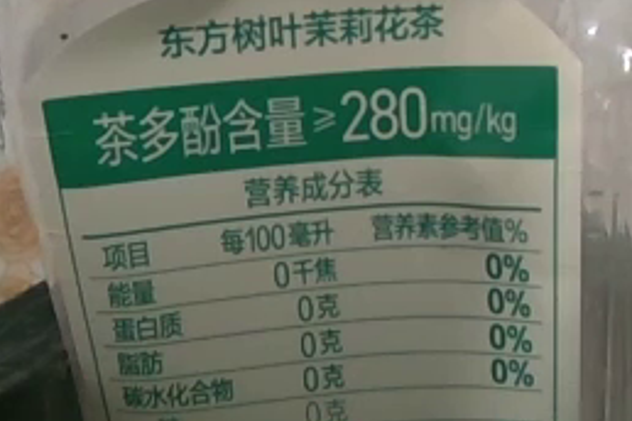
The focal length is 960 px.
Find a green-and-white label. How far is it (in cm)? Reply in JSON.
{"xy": [314, 182], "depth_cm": 7.4}
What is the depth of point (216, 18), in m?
0.071
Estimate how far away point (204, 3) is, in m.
0.070
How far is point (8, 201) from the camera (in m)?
0.414
